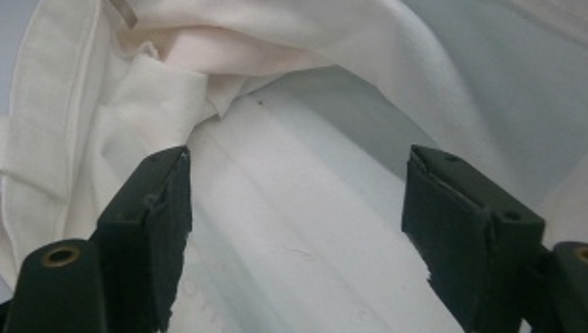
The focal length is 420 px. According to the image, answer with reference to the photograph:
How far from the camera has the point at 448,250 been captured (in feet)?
0.282

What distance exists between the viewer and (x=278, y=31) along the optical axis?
20.5cm

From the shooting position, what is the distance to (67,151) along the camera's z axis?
0.162 m

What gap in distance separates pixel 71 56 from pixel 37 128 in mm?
44

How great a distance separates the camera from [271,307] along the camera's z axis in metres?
0.186

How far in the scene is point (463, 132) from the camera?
0.597 ft

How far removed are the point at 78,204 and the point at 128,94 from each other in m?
0.068

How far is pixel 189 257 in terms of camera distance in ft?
0.650

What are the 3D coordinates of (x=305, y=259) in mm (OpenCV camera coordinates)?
(5, 44, 198)

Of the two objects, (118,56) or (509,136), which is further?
(118,56)

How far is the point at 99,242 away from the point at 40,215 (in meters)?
0.091

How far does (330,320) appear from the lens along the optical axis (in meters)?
0.182

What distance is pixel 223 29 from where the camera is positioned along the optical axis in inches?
8.24

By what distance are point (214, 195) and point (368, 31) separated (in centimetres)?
11.3

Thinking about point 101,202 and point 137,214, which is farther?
point 101,202

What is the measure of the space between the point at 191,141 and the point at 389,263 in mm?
127

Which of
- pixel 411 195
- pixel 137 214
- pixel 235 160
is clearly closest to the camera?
pixel 137 214

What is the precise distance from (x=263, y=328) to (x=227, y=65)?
12.9cm

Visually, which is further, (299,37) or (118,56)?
(118,56)

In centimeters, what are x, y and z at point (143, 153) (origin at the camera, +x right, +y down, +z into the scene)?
(-7.2, -0.6, 19.3)

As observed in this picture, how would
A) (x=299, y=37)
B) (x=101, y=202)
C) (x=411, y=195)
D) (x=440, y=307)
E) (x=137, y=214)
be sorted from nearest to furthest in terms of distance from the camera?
(x=137, y=214) < (x=411, y=195) < (x=101, y=202) < (x=440, y=307) < (x=299, y=37)

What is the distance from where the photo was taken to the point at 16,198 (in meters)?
0.130

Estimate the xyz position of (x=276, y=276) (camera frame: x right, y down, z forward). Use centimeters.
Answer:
(-0.8, 5.1, 19.3)
